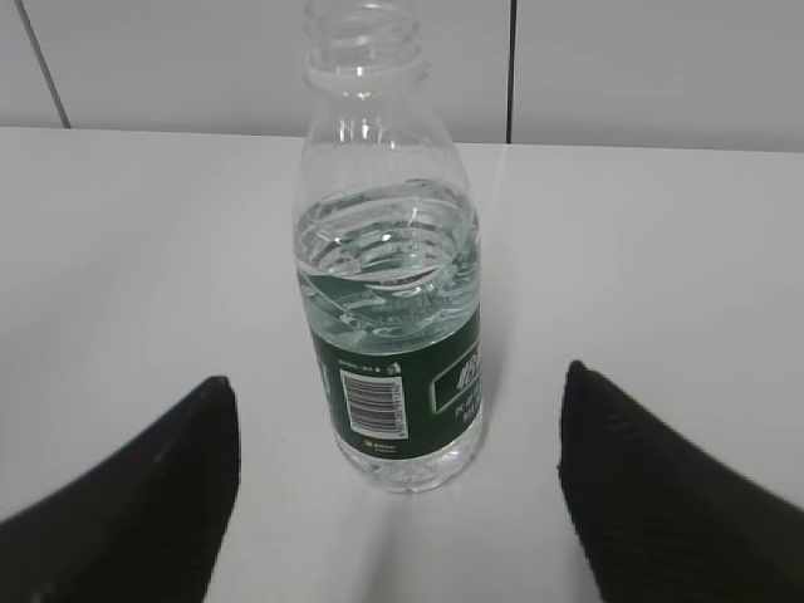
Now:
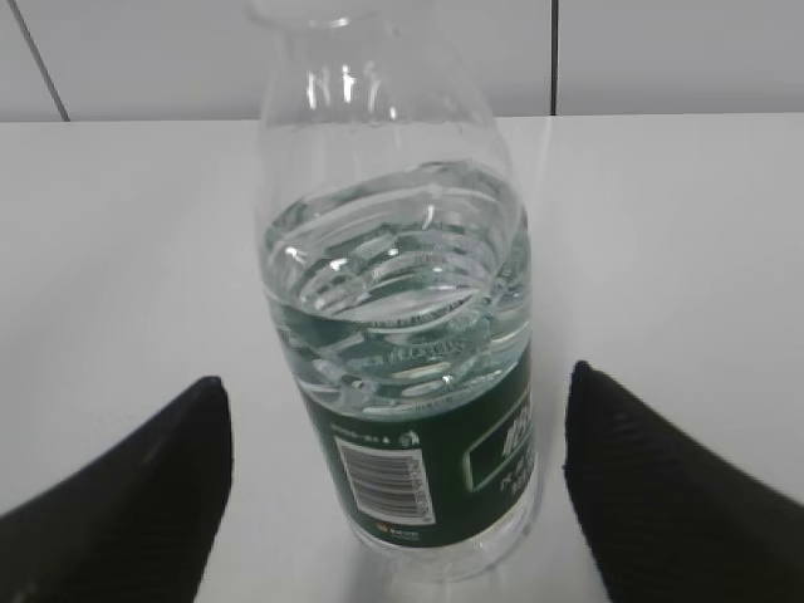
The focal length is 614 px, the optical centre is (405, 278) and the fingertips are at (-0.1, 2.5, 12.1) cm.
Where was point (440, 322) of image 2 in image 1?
[416, 284]
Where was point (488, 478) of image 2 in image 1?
[446, 404]
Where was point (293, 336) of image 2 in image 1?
[313, 290]
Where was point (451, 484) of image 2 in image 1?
[420, 406]
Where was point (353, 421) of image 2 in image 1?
[354, 355]
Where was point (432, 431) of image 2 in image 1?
[409, 363]
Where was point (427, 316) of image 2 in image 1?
[407, 279]
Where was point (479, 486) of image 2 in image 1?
[440, 410]
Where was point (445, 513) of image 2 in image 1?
[415, 430]
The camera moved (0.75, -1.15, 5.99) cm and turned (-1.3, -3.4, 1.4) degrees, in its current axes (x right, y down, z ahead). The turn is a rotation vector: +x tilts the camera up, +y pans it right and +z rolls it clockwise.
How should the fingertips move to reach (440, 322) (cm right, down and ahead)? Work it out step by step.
Match in image 1: (416, 284)
Lens distortion: small
Without the rotation = (416, 284) rotated by (1.3, 3.4, -1.4) degrees = (453, 269)
Parallax in y = 269 - 322 = -53 px
Pixels from centre = 269 - 278 = -9 px
Depth = (focal length · move down - pixels from centre · move ahead) / parallax = (614 · (-1.15) - (-9) · 5.99) / (-53) = (-706.1 - (-53.91)) / (-53) = -652.19 / (-53) = 12.3 cm
Right of the camera = (x - centre x) · depth / focal length = (440 - 405) · 12.3 / 614 = 0.7 cm
Down from the camera = (y - centre y) · depth / focal length = (322 - 278) · 12.3 / 614 = 0.9 cm
From the fingertips = (right, down, depth) - fingertips = (0.7, 0.9, 12.3) - (-0.1, 2.5, 12.1) = (0.8, -1.6, 0.2) cm
Would closing now pinch that exact spot? maybe
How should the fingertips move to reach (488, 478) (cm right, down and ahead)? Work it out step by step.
Match in image 1: (446, 404)
Lens distortion: small
Without the rotation = (446, 404) rotated by (1.3, 3.4, -1.4) degrees = (485, 389)
Parallax in y = 389 - 478 = -89 px
Pixels from centre = 389 - 278 = 111 px
Depth = (focal length · move down - pixels from centre · move ahead) / parallax = (614 · (-1.15) - 111 · 5.99) / (-89) = (-706.1 - 664.89) / (-89) = -1370.99 / (-89) = 15.4 cm
Right of the camera = (x - centre x) · depth / focal length = (488 - 405) · 15.4 / 614 = 2.1 cm
Down from the camera = (y - centre y) · depth / focal length = (478 - 278) · 15.4 / 614 = 5.0 cm
From the fingertips = (right, down, depth) - fingertips = (2.1, 5.0, 15.4) - (-0.1, 2.5, 12.1) = (2.2, 2.5, 3.3) cm
Would closing now pinch that exact spot? no
